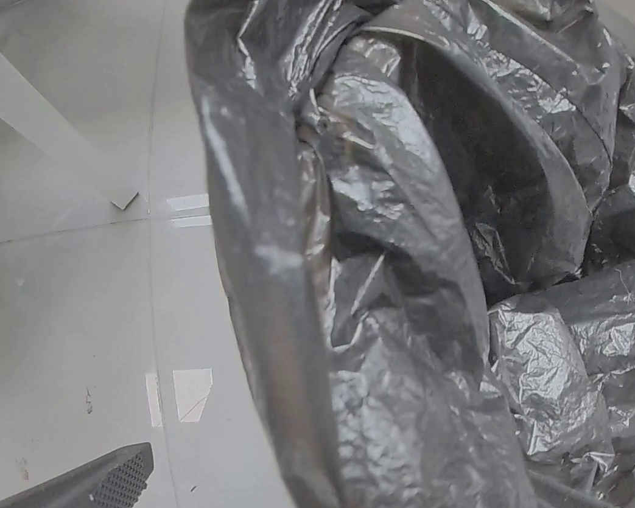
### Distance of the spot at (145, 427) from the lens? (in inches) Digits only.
9.7

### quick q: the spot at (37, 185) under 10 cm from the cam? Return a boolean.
False

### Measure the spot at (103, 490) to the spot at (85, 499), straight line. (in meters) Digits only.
0.008

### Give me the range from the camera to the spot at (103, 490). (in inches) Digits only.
2.2

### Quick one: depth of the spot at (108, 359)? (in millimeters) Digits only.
255

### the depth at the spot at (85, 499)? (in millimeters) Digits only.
48

